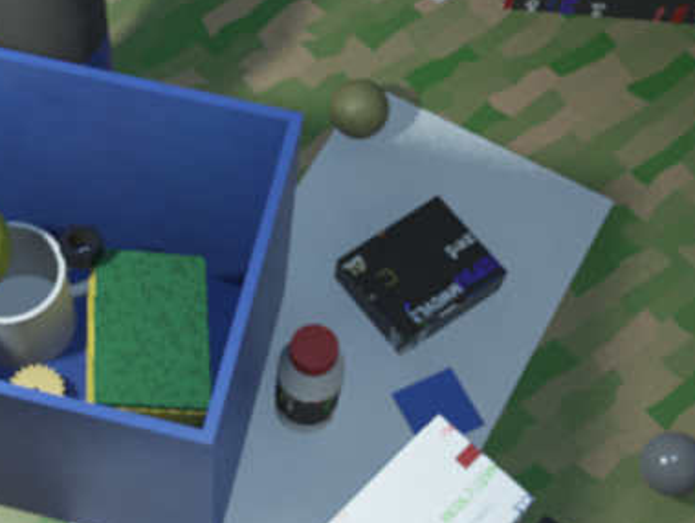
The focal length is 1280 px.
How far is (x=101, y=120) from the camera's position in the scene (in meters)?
0.747

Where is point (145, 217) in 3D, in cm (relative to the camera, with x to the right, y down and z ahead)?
(-13.4, -2.9, 84.0)

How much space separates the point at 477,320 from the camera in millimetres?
907

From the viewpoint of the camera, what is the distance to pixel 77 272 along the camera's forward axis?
893mm

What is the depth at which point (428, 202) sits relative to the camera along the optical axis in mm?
915

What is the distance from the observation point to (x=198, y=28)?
39.60 inches

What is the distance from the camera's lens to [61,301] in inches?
32.14

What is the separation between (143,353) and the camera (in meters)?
0.777

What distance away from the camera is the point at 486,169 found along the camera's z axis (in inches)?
38.04
